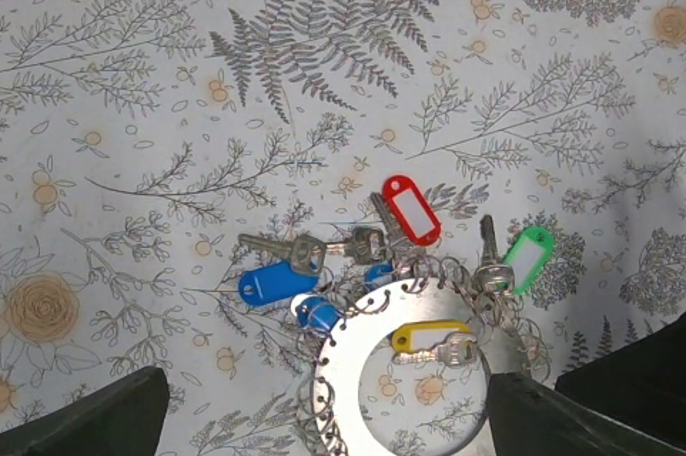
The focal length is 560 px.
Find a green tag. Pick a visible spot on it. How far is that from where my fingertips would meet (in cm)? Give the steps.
Where the fingertips would meet: pixel (324, 381), depth ≈ 14.9 cm
Green tag: pixel (529, 254), depth ≈ 35.6 cm
Forward = object depth - fingertip depth = 35.6 - 14.9 = 20.7 cm
Right of the fingertips ≈ 12.7 cm
Down from the fingertips ≈ -5.6 cm
Total distance = √(forward² + right² + down²) = √(20.7² + 12.7² + (-5.6)²) = 24.9 cm
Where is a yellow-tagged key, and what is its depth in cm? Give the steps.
Location: (415, 337)
Opposite edges: (391, 341), (466, 326)
Size in pixels = √((466 - 391)² + (341 - 326)²) = 76 px
Real size ≈ 4.9 cm
Depth = focal length · real size / size in pixels = 560 · 4.9 / 76 = 36.1 cm
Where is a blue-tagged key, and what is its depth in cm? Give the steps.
Location: (275, 282)
Opposite edges: (239, 292), (301, 275)
Size in pixels = √((301 - 239)² + (292 - 275)²) = 64 px
Real size ≈ 3.8 cm
Depth = focal length · real size / size in pixels = 560 · 3.8 / 64 = 33.2 cm
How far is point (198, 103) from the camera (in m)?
0.330
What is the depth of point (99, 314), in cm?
31.7
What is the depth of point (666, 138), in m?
0.380
